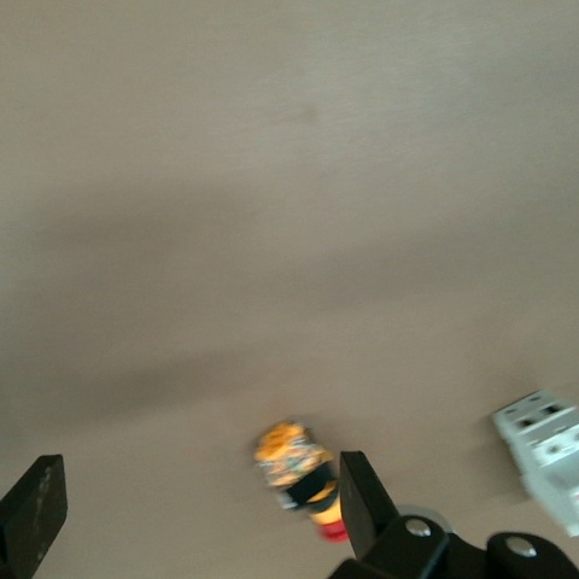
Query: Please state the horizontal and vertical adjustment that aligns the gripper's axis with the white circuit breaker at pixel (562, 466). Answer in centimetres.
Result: Right by 20.5 centimetres and down by 5.5 centimetres.
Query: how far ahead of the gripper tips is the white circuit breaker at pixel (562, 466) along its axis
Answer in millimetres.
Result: 100 millimetres.
